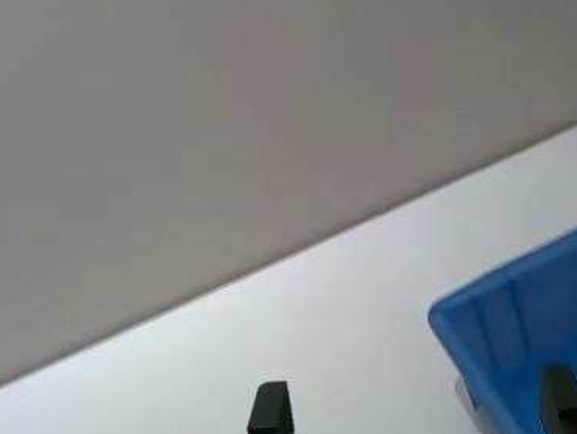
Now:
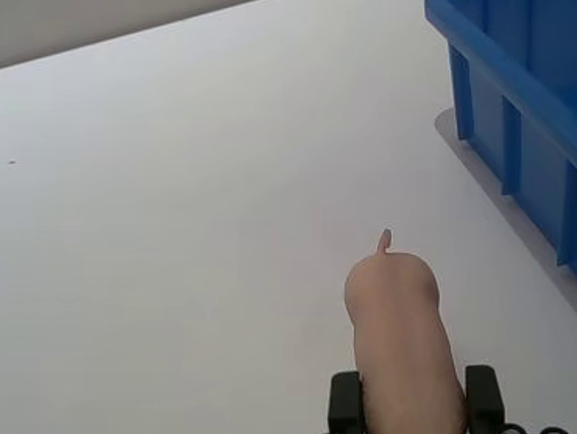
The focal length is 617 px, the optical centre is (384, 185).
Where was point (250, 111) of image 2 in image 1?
[304, 383]
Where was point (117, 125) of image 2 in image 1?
[199, 405]
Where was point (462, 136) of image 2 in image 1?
[476, 404]
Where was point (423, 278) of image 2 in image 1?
out of view
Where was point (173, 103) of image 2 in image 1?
[242, 378]
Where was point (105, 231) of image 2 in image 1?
out of view
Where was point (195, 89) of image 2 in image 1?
[258, 361]
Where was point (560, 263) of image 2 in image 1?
out of view
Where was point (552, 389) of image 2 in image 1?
out of view
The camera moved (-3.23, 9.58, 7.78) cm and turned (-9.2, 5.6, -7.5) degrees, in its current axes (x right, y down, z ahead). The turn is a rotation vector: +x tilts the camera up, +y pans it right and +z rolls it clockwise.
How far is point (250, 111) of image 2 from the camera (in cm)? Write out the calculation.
Match in image 1: (304, 383)
Lens distortion: small
With the camera's turn undone = (304, 383) rotated by (9.2, -5.6, 7.5) degrees = (227, 265)
Shift in y = 265 - 111 = 154 px
Pixels from centre = 265 - 185 = 80 px
Depth = (focal length * move down - pixels from centre * move ahead) / shift = (617 * 9.58 - 80 * 7.78) / 154 = (5910.86 - 622.4) / 154 = 5288.46 / 154 = 34.3 cm
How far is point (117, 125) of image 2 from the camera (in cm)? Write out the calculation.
Match in image 1: (199, 405)
Lens distortion: small
With the camera's turn undone = (199, 405) rotated by (9.2, -5.6, 7.5) degrees = (119, 275)
Shift in y = 275 - 125 = 150 px
Pixels from centre = 275 - 185 = 90 px
Depth = (focal length * move down - pixels from centre * move ahead) / shift = (617 * 9.58 - 90 * 7.78) / 150 = (5910.86 - 700.2) / 150 = 5210.66 / 150 = 34.7 cm
